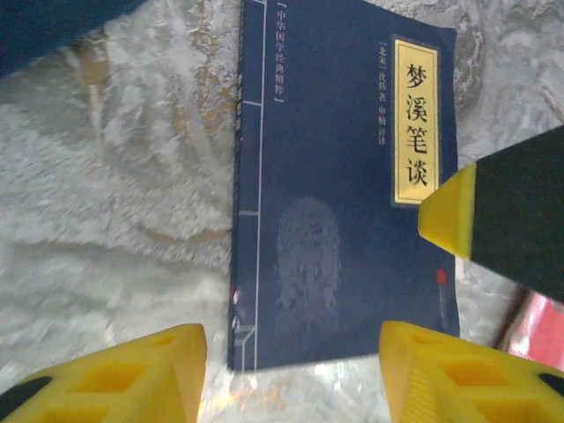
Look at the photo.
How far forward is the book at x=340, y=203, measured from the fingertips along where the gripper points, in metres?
Around 0.08m
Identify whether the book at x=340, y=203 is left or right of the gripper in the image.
Right
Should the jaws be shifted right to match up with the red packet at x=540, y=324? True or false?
True
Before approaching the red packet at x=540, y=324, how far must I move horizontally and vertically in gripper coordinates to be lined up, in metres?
0.17m right / 0.10m down
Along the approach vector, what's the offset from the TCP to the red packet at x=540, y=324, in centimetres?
Around 11cm
